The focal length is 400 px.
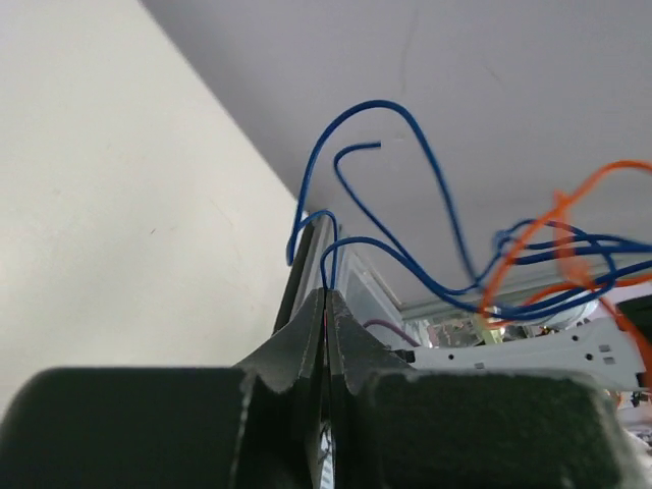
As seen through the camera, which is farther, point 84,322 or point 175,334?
point 175,334

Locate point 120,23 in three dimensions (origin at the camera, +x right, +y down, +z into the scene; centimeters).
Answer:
(-21.3, -23.3, 40.5)

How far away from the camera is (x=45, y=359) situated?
26.5cm

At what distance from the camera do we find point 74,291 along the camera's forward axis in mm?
293

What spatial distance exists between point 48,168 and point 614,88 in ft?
1.98

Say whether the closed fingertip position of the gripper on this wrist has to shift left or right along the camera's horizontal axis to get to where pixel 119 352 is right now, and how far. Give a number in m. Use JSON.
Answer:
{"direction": "left", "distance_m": 0.161}

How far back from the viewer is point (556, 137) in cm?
52.9

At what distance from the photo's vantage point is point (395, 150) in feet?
1.91

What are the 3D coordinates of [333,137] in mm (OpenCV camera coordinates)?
(8, -165, 582)

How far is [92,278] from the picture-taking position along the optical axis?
30.7 cm

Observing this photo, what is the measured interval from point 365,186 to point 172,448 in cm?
62.1

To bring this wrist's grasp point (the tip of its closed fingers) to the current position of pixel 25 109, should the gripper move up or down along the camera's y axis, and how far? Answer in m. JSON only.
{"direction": "up", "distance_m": 0.125}

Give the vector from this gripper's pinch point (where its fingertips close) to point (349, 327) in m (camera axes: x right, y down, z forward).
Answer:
(0.007, 0.002, -0.048)

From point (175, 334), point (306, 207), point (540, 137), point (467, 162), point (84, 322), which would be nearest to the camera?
point (84, 322)

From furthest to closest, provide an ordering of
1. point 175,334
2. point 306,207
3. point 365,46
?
1. point 306,207
2. point 365,46
3. point 175,334

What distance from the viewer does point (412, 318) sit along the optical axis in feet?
2.67

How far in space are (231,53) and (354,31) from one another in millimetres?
161

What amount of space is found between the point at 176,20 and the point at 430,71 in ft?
1.06

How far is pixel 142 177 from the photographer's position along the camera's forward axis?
0.38 m

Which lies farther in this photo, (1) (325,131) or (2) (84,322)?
(1) (325,131)

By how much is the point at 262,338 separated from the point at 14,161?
280mm

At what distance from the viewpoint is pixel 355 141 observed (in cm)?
58.1

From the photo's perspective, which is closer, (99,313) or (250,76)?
(99,313)

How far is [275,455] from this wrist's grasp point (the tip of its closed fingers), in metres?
0.10

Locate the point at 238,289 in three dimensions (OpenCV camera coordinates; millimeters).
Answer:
(-99, 43, 444)

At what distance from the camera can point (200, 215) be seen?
42.5 centimetres

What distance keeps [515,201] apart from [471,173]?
0.09 m
